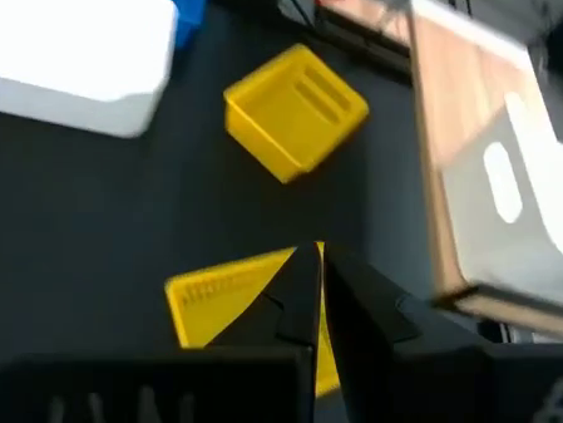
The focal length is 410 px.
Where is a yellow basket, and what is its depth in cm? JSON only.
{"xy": [297, 109], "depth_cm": 52.9}
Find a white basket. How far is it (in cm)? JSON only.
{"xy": [40, 45], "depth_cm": 40.9}
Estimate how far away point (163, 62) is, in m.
0.371
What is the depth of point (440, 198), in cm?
34.2
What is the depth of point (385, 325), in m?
0.065
